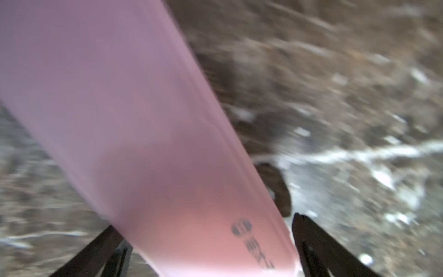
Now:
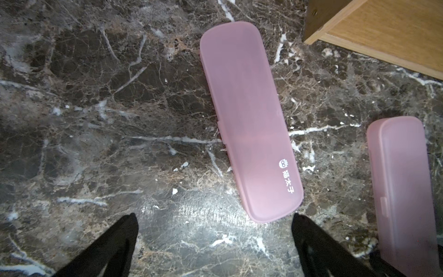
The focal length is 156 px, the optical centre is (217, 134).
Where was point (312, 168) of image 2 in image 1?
[410, 219]
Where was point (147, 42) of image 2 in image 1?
out of view
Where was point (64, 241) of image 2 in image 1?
out of view
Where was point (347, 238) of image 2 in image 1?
out of view
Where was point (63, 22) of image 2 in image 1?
out of view
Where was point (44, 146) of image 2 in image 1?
out of view
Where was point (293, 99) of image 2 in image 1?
[421, 73]
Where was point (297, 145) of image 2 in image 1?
[392, 176]
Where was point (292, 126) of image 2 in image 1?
[395, 138]
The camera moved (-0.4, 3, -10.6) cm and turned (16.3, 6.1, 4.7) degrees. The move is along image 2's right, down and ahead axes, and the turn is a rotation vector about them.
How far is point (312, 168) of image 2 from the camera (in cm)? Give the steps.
Same point in image 1: (410, 219)
Lens distortion: small, but non-square pixels can throw off triangulation
Estimated depth ≈ 20.5 cm
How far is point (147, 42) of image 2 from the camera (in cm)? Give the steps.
Same point in image 1: out of view, so can't triangulate
Estimated depth ≈ 17.7 cm
